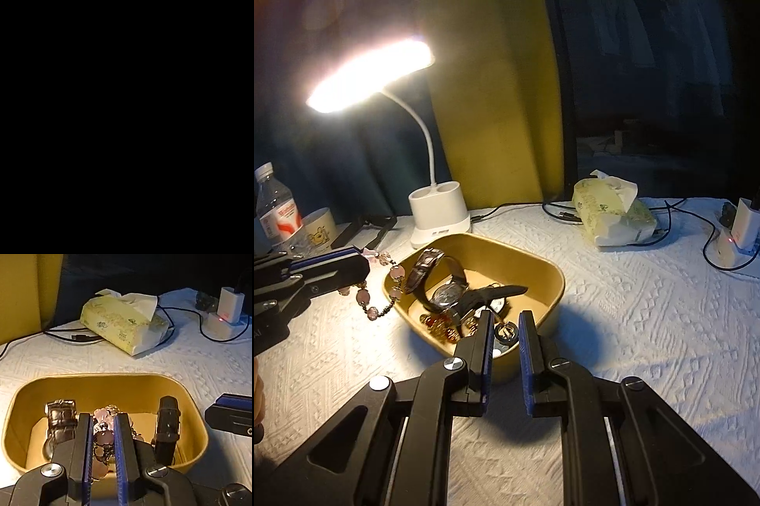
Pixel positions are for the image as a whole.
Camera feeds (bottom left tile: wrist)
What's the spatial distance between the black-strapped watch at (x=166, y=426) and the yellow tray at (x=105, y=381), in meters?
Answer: 0.098 m.
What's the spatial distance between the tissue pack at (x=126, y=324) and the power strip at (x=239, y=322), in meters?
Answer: 0.239 m.
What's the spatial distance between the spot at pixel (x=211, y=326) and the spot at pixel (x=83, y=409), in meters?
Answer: 0.323 m.
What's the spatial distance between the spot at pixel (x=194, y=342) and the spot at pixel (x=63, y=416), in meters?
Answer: 0.312 m.
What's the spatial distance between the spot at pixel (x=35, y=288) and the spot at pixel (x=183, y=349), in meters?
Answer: 0.260 m.
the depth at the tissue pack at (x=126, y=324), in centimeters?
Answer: 36.4 cm.
